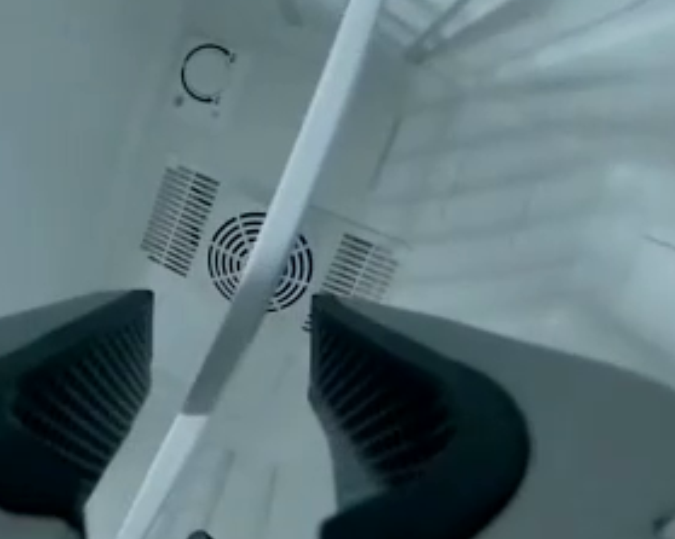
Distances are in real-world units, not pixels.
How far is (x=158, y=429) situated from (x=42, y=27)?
0.33 m

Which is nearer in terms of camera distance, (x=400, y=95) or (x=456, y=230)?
(x=400, y=95)

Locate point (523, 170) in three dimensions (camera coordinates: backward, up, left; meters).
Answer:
(-0.260, 0.062, -0.137)

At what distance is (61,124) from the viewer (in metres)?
0.15

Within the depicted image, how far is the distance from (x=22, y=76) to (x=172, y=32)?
0.13 meters

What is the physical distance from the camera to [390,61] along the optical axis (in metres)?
0.22

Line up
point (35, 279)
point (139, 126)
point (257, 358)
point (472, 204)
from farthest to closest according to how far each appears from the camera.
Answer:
point (257, 358) > point (472, 204) > point (139, 126) > point (35, 279)

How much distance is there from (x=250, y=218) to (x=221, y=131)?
0.07 m

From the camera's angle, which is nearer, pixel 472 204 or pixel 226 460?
pixel 472 204

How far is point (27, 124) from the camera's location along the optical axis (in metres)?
0.12

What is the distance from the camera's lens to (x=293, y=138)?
0.781 ft

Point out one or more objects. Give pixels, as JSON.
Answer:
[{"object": "shelf", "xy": [335, 68]}]

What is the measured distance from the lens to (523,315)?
0.30 metres

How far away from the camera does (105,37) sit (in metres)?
0.14

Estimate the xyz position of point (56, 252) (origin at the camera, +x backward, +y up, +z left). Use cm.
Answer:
(-20.0, -0.2, 18.0)

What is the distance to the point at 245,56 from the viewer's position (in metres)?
0.21

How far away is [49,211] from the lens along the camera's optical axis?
0.572 feet

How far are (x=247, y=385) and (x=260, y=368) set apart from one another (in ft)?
0.07
